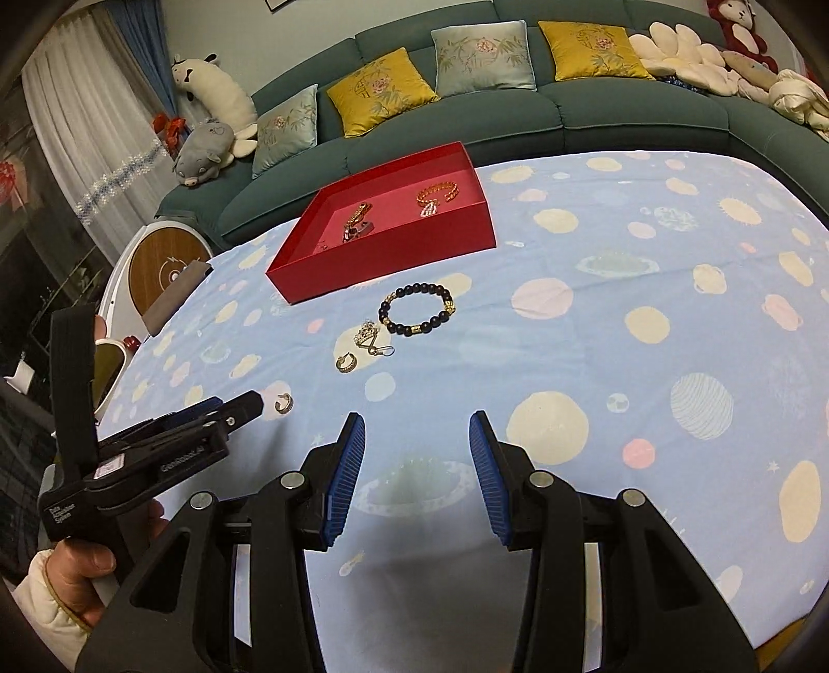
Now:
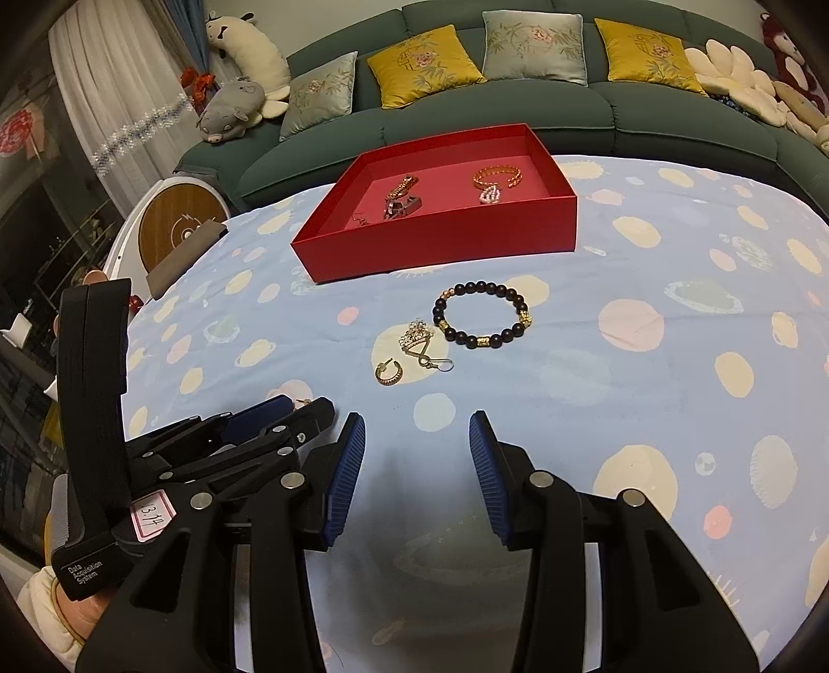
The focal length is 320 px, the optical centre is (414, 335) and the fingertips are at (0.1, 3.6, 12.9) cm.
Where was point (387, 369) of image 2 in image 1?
[345, 360]
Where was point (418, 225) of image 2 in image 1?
[369, 244]
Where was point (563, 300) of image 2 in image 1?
[483, 288]
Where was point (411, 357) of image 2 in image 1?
[362, 349]
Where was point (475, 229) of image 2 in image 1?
[415, 241]
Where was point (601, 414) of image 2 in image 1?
[511, 371]
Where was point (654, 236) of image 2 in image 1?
[571, 222]
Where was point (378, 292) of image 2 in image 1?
[337, 305]
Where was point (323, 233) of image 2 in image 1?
[291, 260]
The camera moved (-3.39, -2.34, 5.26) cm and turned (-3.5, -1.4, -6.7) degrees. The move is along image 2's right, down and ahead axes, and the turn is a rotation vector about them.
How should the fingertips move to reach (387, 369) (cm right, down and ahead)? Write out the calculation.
Same point in image 1: (345, 360)
Lens distortion: small
With the camera's turn undone = (345, 360) rotated by (3.5, 1.4, 6.7) degrees = (352, 333)
Disparity in y = 333 - 369 = -36 px
Pixels from centre = 333 - 335 = -2 px
Depth = (focal length * move down - pixels from centre * move ahead) / disparity = (320 * (-2.34) - (-2) * 5.26) / (-36) = (-748.8 - (-10.52)) / (-36) = -738.28 / (-36) = 20.5 cm
Right of the camera = (x - centre x) * depth / focal length = (387 - 414) * 20.5 / 320 = -1.7 cm
Down from the camera = (y - centre y) * depth / focal length = (369 - 335) * 20.5 / 320 = 2.2 cm
Offset = (right, down, depth) - fingertips = (-1.7, 2.2, 20.5) - (0.1, 3.6, 12.9) = (-1.8, -1.4, 7.6) cm
Is that point where the fingertips would close? no
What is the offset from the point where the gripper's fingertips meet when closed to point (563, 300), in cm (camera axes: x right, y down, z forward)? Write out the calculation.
Same point in image 1: (483, 288)
Lens distortion: too large to triangulate
Estimated depth ~ 20.0 cm
Right of the camera ~ 10.1 cm
Down from the camera ~ -2.4 cm
Offset = (right, down, depth) - fingertips = (10.1, -2.4, 20.0) - (0.1, 3.6, 12.9) = (10.0, -6.0, 7.1) cm
Is that point where the fingertips would close? no
